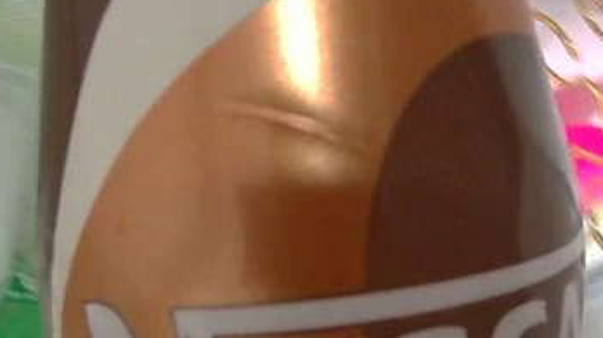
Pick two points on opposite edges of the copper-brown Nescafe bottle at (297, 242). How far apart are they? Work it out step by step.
Physical size ≈ 5.3 cm
Edge pixels: (47, 242), (583, 242)
Size in the image = 583 − 47 = 536 px
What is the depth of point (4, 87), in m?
0.263
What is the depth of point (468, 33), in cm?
6.1
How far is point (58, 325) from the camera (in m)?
0.066
